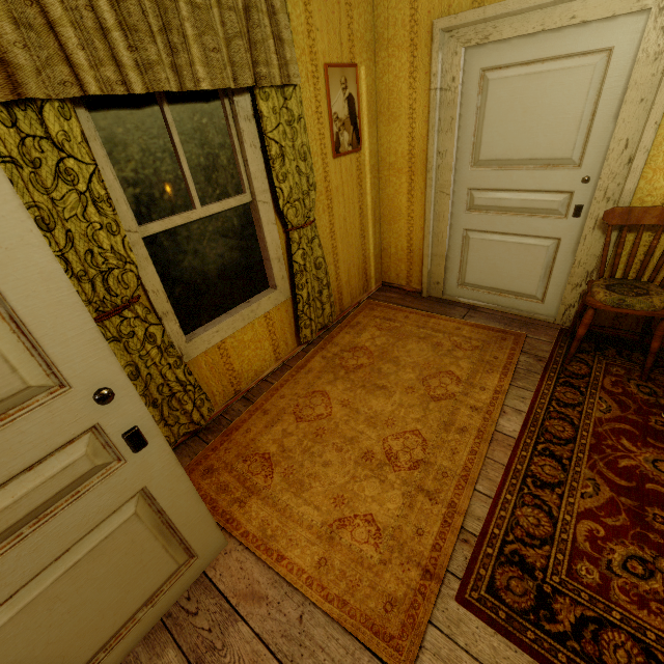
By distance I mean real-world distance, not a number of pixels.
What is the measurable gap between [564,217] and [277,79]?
241 cm

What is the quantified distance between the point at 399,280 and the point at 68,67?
325 centimetres

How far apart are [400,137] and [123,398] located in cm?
317

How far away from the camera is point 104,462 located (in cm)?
115

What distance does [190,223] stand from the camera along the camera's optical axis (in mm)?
2125

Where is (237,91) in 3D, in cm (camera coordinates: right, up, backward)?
(-58, 147, -203)

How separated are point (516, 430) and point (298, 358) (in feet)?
6.01

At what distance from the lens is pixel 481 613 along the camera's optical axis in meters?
1.45

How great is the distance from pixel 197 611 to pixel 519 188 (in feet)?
11.7

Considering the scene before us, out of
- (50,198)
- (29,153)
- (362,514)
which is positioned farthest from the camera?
(362,514)

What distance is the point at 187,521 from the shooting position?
4.96ft

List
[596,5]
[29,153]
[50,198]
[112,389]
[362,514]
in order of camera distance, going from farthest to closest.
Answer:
[596,5]
[362,514]
[50,198]
[29,153]
[112,389]

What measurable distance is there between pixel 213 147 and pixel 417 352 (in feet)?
7.23

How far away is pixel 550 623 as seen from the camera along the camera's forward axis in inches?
55.0

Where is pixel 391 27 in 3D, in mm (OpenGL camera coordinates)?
(491, 2506, -2732)

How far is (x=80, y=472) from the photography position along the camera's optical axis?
1.09 m

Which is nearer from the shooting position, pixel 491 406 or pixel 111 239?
pixel 111 239

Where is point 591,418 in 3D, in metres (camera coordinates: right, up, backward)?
(1.72, -0.57, -2.20)

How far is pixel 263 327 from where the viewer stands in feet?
9.00

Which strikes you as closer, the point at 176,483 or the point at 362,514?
the point at 176,483

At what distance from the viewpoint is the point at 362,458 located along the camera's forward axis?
7.03ft

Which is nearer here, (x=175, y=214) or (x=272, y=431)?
(x=175, y=214)

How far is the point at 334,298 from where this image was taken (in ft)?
11.2
